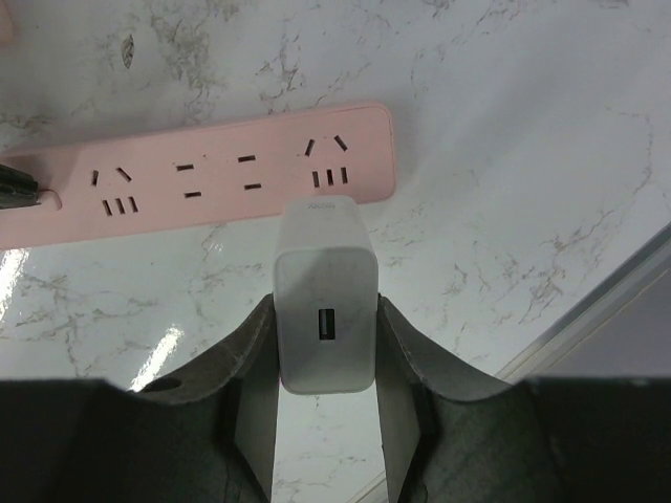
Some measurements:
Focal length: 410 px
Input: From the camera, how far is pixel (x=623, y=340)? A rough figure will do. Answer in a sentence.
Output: Pixel (x=623, y=340) has a depth from the camera of 27 centimeters.
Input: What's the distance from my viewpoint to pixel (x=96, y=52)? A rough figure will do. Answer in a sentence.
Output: The camera sees pixel (x=96, y=52) at a depth of 19 centimeters.
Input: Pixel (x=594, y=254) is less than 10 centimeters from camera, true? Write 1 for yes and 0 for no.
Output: 0
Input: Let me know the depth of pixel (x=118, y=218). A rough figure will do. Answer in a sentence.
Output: The camera sees pixel (x=118, y=218) at a depth of 19 centimeters.
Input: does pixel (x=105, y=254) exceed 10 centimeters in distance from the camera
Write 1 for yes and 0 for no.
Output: 1
